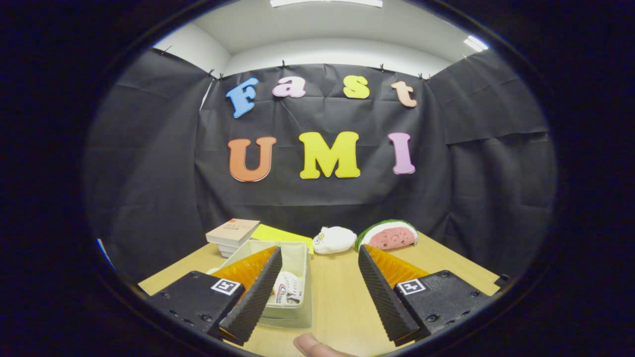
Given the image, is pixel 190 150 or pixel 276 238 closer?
pixel 276 238

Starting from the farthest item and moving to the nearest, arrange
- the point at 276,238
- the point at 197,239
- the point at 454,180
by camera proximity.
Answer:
the point at 454,180 > the point at 197,239 > the point at 276,238

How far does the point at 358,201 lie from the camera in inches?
36.03

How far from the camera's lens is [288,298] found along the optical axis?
0.289 metres

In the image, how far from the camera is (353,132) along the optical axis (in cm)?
91.7

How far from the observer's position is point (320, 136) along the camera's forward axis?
0.902 meters

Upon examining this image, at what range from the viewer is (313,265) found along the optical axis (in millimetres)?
506

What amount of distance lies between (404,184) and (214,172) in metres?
1.190

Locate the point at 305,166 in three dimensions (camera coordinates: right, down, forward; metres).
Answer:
(-0.096, -0.105, 0.899)

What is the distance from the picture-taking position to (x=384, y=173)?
0.918m

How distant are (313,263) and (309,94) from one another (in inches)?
41.98

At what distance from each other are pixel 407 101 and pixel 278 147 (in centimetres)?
98.9

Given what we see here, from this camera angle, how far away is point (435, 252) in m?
0.461

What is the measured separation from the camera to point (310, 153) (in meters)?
0.900

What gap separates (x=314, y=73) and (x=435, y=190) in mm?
1280

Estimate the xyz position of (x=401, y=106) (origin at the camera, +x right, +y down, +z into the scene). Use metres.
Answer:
(0.568, -0.626, 0.915)

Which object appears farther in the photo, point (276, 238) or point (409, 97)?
point (409, 97)

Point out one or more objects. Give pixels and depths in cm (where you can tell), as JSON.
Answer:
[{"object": "watermelon-slice cushion", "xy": [388, 234], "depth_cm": 59.7}, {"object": "white shoe", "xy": [287, 287], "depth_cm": 33.6}, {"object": "white plush toy", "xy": [334, 239], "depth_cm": 60.2}, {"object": "pale translucent storage box", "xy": [297, 263], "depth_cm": 41.8}, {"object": "wooden table", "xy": [342, 302]}]
